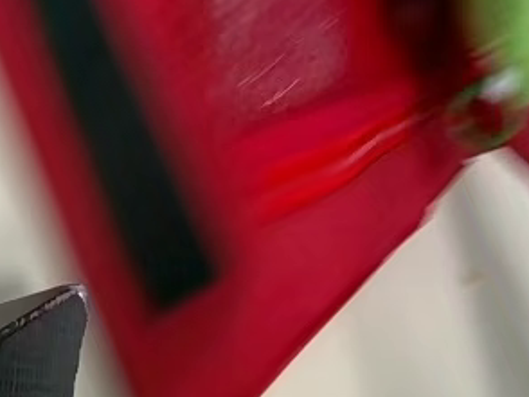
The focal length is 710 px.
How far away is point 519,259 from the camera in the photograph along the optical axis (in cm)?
36.8

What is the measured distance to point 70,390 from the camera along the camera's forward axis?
0.309 ft

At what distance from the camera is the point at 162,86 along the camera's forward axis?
13.6 cm

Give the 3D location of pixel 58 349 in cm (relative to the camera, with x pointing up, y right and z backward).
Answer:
(-2.0, -2.7, -9.0)

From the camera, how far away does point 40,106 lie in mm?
115

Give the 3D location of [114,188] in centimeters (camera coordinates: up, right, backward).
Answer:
(0.2, -2.6, -12.2)

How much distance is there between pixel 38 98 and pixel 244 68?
0.061 m

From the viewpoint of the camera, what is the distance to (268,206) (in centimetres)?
16.2

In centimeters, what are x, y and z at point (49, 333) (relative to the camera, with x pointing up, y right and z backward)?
(-1.7, -2.7, -8.8)

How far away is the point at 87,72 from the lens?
0.123 meters

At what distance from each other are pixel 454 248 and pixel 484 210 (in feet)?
0.189

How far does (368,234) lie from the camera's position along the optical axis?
0.683 feet

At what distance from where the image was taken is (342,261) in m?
0.191

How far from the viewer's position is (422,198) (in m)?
0.255

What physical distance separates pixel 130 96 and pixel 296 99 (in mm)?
65
